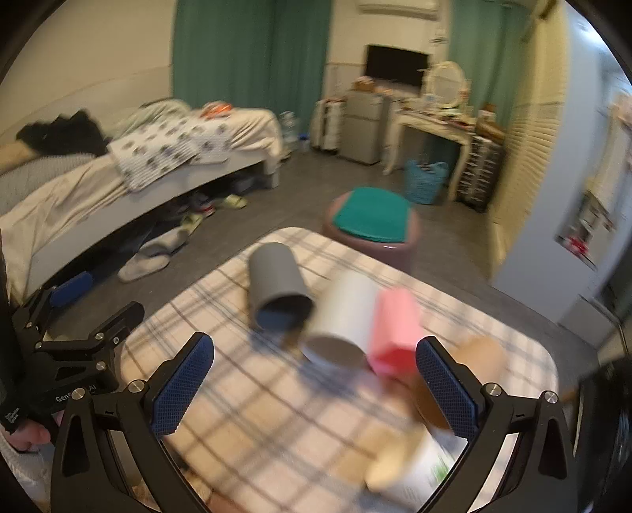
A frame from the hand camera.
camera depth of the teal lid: 60.3 cm
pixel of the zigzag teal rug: no zigzag teal rug in view
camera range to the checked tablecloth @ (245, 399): 22.1 cm
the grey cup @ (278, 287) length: 11.0 cm
